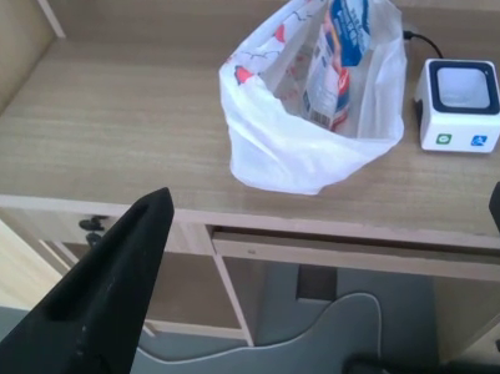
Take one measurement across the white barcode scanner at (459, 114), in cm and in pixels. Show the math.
Real span ≈ 11.8 cm
Edge pixels: (458, 150), (461, 59)
Span in pixels = sqrt((461 - 458)^2 + (150 - 59)^2) = 91 px
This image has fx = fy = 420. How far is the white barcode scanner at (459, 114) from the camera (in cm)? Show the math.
Distance from the camera = focal length * real span / span in pixels = 420 * 11.8 / 91 = 54.5 cm
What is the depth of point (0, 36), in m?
0.577
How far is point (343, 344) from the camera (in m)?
1.072
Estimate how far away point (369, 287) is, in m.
1.161
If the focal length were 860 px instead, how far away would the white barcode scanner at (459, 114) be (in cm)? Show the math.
Distance from the camera = focal length * real span / span in pixels = 860 * 11.8 / 91 = 111.5 cm
